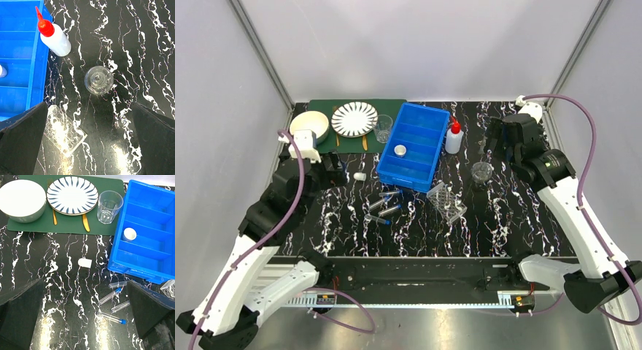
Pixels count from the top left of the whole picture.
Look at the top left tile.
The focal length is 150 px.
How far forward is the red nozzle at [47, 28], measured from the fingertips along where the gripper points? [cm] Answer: 23.6 cm
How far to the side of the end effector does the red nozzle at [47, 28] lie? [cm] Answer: left: 9.8 cm
